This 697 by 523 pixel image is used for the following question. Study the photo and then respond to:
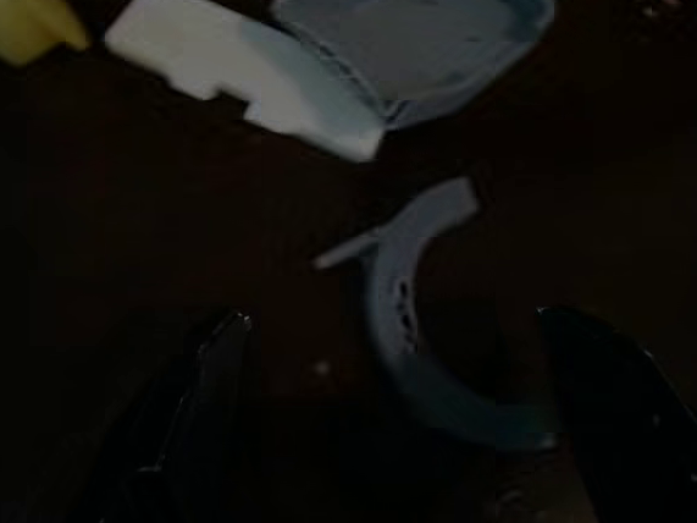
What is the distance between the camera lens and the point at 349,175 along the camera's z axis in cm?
14.3

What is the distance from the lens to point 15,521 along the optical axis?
9.8 centimetres

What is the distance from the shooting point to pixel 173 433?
70mm

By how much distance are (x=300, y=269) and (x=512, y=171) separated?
70 millimetres

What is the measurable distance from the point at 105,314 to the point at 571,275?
0.120 m

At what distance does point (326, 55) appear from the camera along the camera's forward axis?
0.490 ft

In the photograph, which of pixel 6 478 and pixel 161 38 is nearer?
pixel 6 478

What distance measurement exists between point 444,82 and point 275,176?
0.192ft

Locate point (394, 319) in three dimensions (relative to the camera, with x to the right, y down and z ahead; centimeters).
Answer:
(1.1, 1.3, 11.4)

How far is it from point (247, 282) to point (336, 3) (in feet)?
0.324

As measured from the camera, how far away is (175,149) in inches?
5.61

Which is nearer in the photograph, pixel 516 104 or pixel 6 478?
pixel 6 478

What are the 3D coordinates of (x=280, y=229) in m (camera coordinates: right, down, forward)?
(-0.019, -0.009, 0.136)

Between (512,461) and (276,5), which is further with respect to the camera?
(276,5)

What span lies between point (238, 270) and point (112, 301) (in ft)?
0.097

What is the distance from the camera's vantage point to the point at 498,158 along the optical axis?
0.149m

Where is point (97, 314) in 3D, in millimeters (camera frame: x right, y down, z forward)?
(-57, 12, 111)

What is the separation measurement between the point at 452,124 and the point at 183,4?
94 mm

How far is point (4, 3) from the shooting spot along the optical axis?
0.133 metres

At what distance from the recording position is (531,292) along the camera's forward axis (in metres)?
0.134

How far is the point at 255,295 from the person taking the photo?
11.6cm
